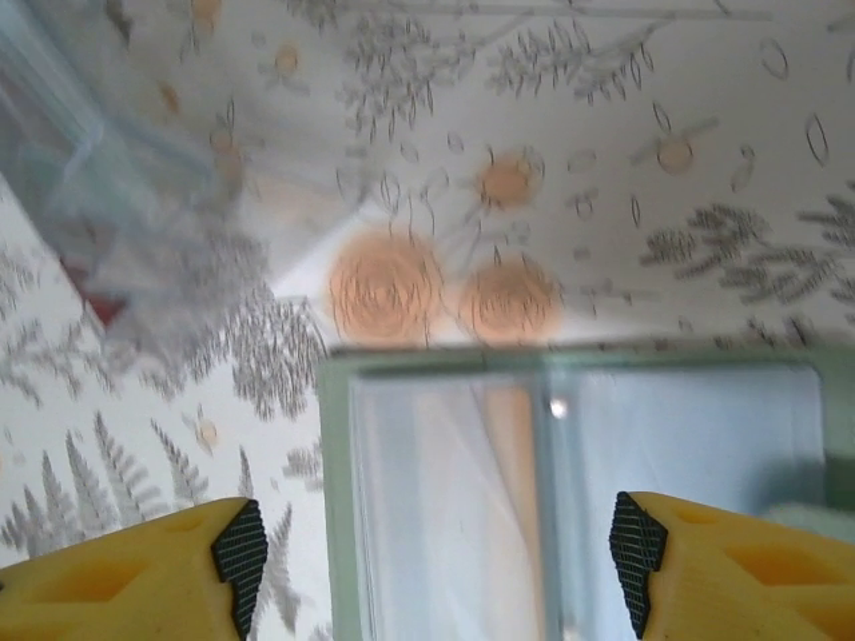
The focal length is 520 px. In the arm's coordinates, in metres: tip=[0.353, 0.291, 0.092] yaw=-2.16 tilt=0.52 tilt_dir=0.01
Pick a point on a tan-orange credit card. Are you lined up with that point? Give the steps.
Tan-orange credit card: at (516, 481)
Spot straight below the gripper: (509, 426)
Gap right in the image ≈ 0.001 m
Gap up in the image ≈ -0.018 m
Image right, in the arm's axes = (cos(yaw), sin(yaw)) = (cos(-2.16), sin(-2.16)) = (-0.556, -0.831)
Image up, in the arm's axes = (-sin(yaw), cos(yaw)) = (0.831, -0.556)
Move = gap right × image right + gap up × image up = 0.001 × (-0.556, -0.831) + (-0.018) × (0.831, -0.556) = (-0.016, 0.009) m
Goal = tip + move = (0.353, 0.291) + (-0.016, 0.009) = (0.337, 0.300) m
Distance to move = √((-0.016)² + 0.009²) = 0.018 m
Lined up (within 0.02 m)? 0.018 < 0.02, so yes
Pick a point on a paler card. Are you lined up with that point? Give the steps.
Paler card: at (433, 506)
Spot straight below the gripper: (509, 426)
Gap right in the image ≈ -0.027 m
Gap up in the image ≈ -0.029 m
Image right, in the arm's axes = (cos(yaw), sin(yaw)) = (cos(-2.16), sin(-2.16)) = (-0.556, -0.831)
Image up, in the arm's axes = (-sin(yaw), cos(yaw)) = (0.831, -0.556)
Move = gap right × image right + gap up × image up = -0.027 × (-0.556, -0.831) + (-0.029) × (0.831, -0.556) = (-0.009, 0.039) m
Goal = tip + move = (0.353, 0.291) + (-0.009, 0.039) = (0.344, 0.330) m
Distance to move = √((-0.009)² + 0.039²) = 0.040 m
Lined up (within 0.02 m)? 0.040 ≥ 0.02, so no
